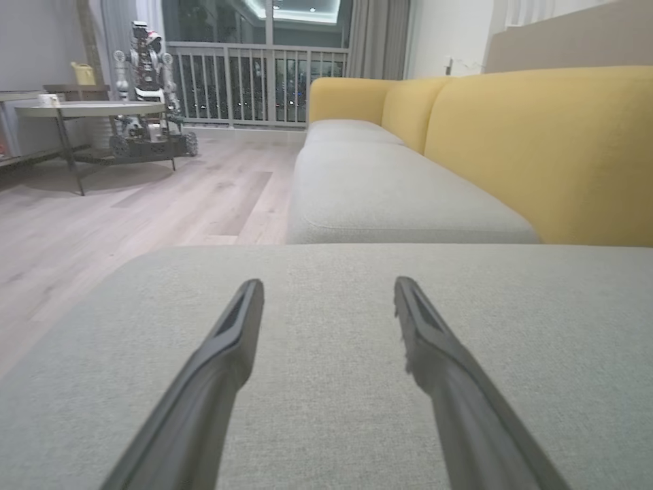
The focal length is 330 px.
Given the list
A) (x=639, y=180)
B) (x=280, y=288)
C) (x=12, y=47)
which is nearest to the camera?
(x=280, y=288)

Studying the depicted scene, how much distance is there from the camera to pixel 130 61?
2554 millimetres

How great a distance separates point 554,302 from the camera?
14.64 inches

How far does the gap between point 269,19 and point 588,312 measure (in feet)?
13.857

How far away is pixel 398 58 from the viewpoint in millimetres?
3533

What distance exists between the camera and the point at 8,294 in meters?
1.002

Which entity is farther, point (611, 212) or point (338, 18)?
point (338, 18)

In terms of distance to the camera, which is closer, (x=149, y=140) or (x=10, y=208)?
(x=10, y=208)

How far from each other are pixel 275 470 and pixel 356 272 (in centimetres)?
25.7

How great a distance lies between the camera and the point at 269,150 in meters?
3.417

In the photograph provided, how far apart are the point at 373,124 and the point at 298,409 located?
2723mm

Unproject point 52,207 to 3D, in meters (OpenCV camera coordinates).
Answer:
(-1.426, -0.194, 1.692)

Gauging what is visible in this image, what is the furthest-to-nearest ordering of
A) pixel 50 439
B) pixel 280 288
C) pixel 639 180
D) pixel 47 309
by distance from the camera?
1. pixel 47 309
2. pixel 639 180
3. pixel 280 288
4. pixel 50 439

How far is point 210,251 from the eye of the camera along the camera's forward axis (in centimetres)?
49.8

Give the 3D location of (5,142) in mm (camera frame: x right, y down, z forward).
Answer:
(-1929, -620, 1938)

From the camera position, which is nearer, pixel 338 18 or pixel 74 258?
pixel 74 258

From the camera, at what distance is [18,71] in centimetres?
233.7

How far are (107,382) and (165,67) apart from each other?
311.7cm

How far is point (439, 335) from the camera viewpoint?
8.0 centimetres

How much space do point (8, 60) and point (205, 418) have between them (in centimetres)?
338.2

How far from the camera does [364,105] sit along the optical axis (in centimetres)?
284.0

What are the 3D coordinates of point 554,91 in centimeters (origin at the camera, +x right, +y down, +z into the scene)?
(55.8, -37.7, 81.1)

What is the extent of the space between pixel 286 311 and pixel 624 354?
33.0cm
